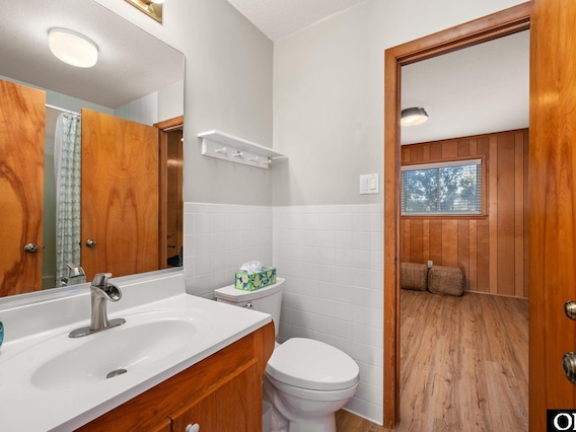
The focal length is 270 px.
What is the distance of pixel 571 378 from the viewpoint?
1.48 ft

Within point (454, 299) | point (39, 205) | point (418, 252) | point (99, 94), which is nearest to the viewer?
point (39, 205)

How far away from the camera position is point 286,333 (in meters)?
1.82

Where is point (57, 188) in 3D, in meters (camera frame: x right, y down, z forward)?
(-0.77, -0.09, 0.93)

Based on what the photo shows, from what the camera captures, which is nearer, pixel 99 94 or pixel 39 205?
pixel 39 205

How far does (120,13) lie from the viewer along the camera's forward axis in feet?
3.67

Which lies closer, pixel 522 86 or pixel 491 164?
pixel 522 86

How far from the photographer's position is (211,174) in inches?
57.7

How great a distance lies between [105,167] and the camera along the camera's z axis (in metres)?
1.06

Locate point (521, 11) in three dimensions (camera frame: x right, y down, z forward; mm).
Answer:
(1034, -902, 1133)

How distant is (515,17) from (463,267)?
353 centimetres

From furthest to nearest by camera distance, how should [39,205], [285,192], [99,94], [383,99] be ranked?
[285,192] → [383,99] → [99,94] → [39,205]

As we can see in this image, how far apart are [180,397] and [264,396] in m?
0.77

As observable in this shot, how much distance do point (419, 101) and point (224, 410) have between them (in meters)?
3.07

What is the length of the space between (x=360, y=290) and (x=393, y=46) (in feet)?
4.52

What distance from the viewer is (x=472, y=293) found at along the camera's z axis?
374 cm

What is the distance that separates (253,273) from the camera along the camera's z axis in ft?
4.60

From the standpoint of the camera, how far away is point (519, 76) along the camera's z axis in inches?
86.4

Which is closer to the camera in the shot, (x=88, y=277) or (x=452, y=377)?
(x=88, y=277)

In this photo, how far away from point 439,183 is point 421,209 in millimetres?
486

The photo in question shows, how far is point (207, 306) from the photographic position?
3.54 ft

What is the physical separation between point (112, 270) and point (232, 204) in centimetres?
70

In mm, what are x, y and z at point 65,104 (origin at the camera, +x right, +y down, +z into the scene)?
(-776, -389, 964)
